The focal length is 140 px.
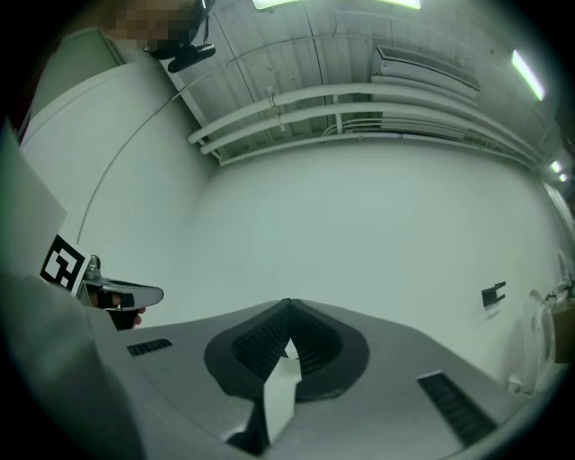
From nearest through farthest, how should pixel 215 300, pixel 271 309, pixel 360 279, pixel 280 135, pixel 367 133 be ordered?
pixel 271 309 → pixel 360 279 → pixel 215 300 → pixel 367 133 → pixel 280 135

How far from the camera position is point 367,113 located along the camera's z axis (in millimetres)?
1089

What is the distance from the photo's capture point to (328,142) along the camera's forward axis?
1259mm

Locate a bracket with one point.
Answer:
[493,294]

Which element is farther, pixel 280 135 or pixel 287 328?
pixel 280 135

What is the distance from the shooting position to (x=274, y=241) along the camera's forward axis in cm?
83.6

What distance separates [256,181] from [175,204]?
34.08 inches

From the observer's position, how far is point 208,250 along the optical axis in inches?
37.54

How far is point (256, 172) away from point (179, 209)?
886 millimetres

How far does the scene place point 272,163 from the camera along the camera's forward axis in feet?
4.248

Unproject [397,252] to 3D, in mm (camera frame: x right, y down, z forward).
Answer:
(577, 122, 603)

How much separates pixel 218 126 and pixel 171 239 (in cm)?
121.3

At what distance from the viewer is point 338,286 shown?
614mm

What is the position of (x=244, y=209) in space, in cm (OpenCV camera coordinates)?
(-35.3, -16.2, 105.2)

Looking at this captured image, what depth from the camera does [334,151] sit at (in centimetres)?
115.1

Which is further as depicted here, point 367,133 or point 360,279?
point 367,133

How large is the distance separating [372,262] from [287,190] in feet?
2.489

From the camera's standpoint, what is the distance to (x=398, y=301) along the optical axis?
49.6 cm
